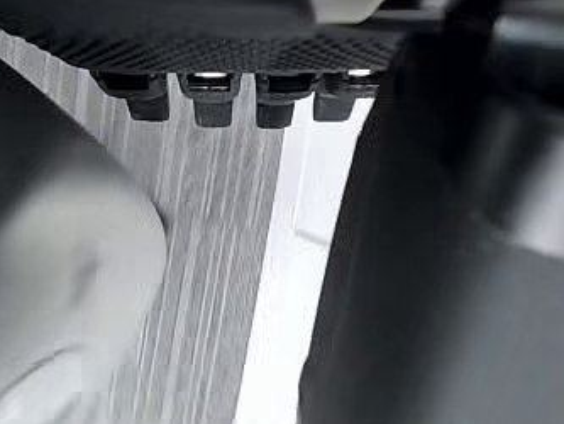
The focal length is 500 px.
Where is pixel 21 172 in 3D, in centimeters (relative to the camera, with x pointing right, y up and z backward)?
(-4.9, 0.7, -9.0)

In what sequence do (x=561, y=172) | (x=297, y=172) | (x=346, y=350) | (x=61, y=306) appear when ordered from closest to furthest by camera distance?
(x=561, y=172)
(x=346, y=350)
(x=61, y=306)
(x=297, y=172)

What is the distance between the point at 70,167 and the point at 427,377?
0.08m

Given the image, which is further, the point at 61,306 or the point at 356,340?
the point at 61,306

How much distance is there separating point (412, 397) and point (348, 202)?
0.03m

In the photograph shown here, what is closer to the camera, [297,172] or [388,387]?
[388,387]

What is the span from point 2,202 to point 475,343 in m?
0.08

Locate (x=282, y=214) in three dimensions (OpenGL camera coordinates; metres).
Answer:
(-0.001, -0.003, -0.683)

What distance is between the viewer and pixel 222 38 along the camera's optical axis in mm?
69

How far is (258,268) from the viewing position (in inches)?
28.51

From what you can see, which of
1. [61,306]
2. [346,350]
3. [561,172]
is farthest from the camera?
[61,306]

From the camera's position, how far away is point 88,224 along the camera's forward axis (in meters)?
0.11

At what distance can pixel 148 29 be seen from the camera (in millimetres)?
68

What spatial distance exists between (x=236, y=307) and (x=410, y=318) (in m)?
0.69

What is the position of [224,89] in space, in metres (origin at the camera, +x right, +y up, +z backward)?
(-0.013, 0.028, -0.115)

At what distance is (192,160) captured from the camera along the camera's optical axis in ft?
2.19

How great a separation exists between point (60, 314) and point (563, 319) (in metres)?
0.10

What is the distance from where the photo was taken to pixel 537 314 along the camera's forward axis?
1.83 inches

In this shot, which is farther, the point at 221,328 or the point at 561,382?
the point at 221,328

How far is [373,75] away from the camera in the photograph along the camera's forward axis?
100mm

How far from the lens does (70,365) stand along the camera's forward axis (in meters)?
0.13

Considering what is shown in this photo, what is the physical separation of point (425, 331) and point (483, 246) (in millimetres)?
10

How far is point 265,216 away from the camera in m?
0.71
